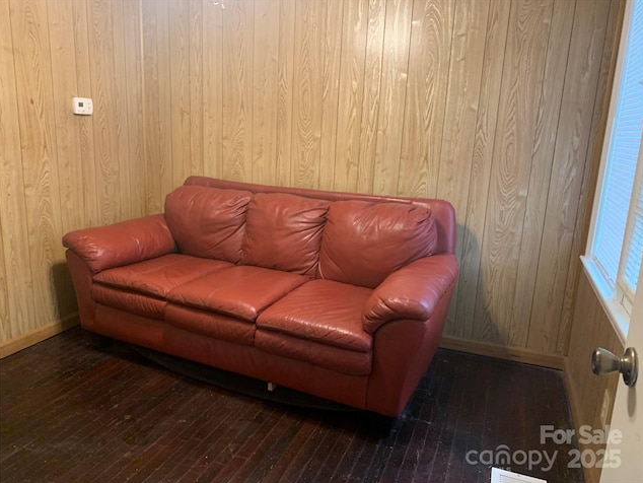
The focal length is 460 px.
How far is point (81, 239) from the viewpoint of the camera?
2.53m

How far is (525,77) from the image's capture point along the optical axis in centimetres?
252

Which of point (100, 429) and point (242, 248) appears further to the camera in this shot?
point (242, 248)

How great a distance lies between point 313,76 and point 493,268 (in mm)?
1614

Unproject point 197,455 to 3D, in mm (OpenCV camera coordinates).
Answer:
(-503, 864, 1880)

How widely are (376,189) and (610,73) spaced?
4.42 ft

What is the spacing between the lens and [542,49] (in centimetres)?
247

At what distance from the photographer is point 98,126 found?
120 inches

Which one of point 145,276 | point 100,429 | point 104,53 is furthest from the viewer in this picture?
point 104,53

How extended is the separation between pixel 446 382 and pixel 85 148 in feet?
8.57

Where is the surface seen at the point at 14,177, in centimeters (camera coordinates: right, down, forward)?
(-169, -36, 256)

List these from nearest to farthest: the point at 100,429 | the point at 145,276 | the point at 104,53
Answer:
the point at 100,429 < the point at 145,276 < the point at 104,53

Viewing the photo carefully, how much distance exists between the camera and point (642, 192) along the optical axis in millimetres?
1588

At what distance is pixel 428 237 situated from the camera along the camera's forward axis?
2447 mm

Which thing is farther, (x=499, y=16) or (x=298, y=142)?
(x=298, y=142)

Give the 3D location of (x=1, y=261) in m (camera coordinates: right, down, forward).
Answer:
(-1.76, 0.11, 2.55)

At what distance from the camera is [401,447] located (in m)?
1.96

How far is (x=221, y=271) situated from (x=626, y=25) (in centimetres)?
237

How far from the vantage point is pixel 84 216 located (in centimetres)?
303

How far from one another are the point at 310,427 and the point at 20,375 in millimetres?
1545

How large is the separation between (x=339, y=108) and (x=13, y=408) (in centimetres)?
235

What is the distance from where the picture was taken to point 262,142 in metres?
3.16

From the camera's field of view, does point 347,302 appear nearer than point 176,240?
Yes
